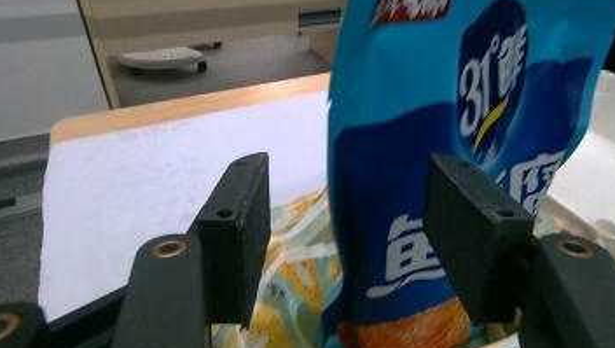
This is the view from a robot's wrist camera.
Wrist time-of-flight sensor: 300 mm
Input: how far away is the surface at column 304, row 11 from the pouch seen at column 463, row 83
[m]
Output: Approx. 1.587 m
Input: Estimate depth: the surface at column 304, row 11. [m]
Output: Approx. 1.579 m
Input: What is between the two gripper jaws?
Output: A blue snack packet is between the two gripper jaws.
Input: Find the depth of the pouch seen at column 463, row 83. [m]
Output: Approx. 0.135 m
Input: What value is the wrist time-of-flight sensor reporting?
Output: 300 mm
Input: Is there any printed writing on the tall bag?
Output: Yes, the tall bag has white writing printed on it.
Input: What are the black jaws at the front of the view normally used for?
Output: Gripping and holding objects
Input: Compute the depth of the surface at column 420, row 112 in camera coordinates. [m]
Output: Approx. 0.129 m
